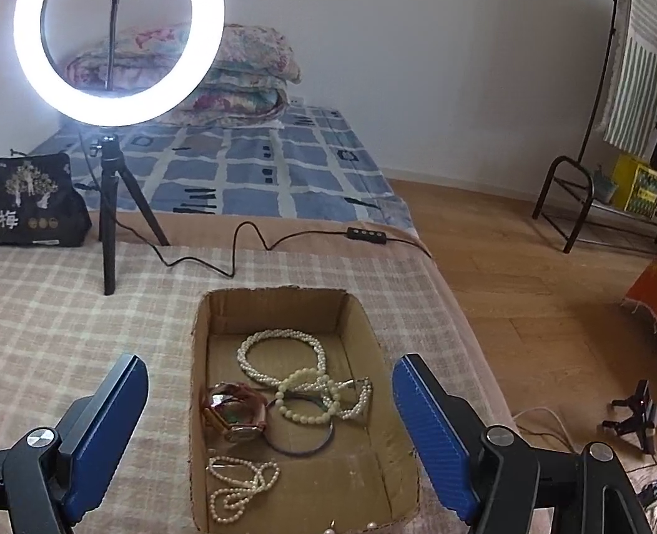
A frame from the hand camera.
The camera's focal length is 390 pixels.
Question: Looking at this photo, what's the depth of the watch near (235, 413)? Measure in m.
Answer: 0.338m

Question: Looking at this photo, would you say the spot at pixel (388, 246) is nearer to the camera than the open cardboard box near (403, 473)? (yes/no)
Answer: no

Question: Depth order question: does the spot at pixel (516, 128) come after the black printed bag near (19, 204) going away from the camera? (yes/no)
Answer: yes

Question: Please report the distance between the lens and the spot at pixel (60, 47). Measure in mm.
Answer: 849mm

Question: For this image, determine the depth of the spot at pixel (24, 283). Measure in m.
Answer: 0.405m

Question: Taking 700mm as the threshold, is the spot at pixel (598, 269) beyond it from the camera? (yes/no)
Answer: yes

